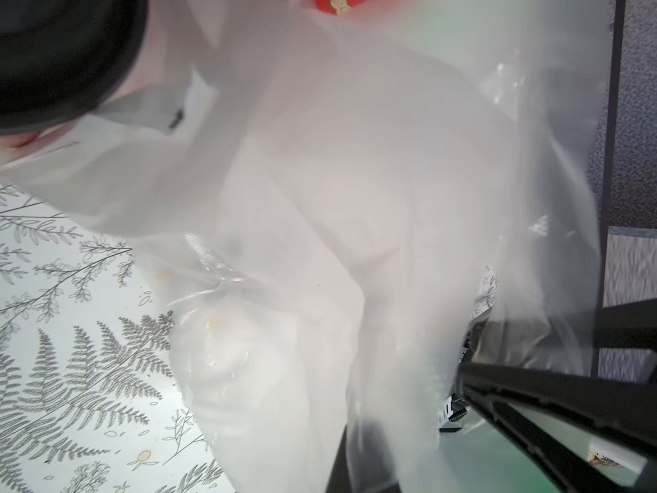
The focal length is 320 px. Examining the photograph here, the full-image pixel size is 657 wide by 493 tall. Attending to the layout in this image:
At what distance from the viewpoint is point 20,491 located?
0.236 meters

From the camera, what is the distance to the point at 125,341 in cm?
25.6

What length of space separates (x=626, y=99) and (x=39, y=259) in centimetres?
74.4

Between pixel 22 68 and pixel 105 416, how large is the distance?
0.257 meters

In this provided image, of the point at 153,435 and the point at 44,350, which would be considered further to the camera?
the point at 153,435

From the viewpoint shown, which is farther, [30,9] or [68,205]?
[68,205]

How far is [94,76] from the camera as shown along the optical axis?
93mm

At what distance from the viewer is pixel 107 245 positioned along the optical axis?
0.243 m

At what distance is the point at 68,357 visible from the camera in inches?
9.45

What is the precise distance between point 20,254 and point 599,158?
0.747 metres

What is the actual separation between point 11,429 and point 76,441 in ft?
0.125

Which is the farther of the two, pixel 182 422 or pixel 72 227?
pixel 182 422

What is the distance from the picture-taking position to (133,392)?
0.865 feet

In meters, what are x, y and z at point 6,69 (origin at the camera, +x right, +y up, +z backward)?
(-0.071, 0.037, -0.079)

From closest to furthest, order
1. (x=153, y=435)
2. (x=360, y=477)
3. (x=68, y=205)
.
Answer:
(x=360, y=477) < (x=68, y=205) < (x=153, y=435)

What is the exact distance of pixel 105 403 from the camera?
0.255 m

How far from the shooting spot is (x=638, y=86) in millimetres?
458

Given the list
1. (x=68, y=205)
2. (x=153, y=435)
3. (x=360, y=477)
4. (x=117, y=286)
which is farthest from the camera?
(x=153, y=435)

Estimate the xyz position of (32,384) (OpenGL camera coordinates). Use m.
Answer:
(-0.197, -0.087, -0.232)

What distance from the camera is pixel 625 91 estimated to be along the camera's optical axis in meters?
0.473

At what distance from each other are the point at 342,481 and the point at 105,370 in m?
0.251

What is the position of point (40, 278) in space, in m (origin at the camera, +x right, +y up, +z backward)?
(-0.187, -0.020, -0.228)

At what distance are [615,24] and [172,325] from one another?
718 mm
